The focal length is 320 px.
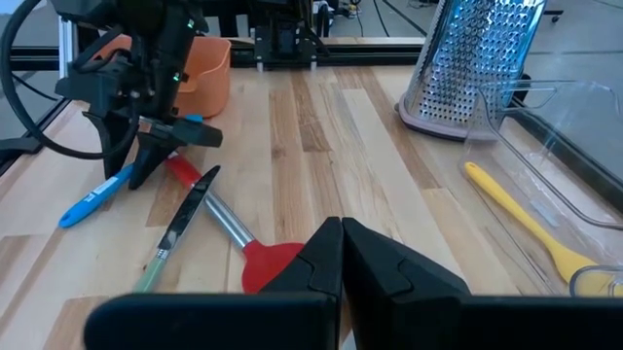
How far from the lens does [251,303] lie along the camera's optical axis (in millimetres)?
35

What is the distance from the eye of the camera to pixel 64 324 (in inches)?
9.83

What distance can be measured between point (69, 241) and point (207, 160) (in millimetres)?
168

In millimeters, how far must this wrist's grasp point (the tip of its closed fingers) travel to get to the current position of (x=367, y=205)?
261

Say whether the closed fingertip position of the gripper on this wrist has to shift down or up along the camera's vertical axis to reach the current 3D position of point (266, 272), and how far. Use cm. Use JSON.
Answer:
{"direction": "down", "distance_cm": 6.4}

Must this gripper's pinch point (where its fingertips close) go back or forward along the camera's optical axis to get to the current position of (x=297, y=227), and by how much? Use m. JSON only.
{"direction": "forward", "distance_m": 0.227}

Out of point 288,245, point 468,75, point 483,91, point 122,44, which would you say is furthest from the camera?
point 122,44

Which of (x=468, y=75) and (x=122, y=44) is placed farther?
(x=122, y=44)

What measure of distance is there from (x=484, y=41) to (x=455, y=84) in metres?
0.062

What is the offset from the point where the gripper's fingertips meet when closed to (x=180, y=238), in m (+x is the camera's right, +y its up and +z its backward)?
(-0.141, -0.042, -0.203)

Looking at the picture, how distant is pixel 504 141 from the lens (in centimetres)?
45.4

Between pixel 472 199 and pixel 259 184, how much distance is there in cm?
25.7

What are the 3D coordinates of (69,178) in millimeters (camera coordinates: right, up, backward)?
(-291, -1, -377)

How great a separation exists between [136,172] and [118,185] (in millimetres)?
25

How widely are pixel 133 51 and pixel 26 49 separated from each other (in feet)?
1.648

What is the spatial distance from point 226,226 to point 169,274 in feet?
0.220

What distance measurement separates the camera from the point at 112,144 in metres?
0.360

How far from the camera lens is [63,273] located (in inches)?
11.12

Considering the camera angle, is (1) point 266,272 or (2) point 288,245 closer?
(1) point 266,272

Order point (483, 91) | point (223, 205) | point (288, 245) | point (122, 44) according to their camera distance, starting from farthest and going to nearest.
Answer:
point (122, 44) > point (483, 91) > point (223, 205) > point (288, 245)

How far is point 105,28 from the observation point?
0.941 ft

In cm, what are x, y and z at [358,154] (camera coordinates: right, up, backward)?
(6.4, 3.3, -43.7)

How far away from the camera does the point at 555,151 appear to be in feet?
1.485

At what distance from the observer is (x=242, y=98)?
0.543 m

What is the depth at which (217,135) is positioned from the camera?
0.357 meters

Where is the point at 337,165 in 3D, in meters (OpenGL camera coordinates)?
(0.033, 0.016, -0.416)

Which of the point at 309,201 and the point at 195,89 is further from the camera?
the point at 195,89
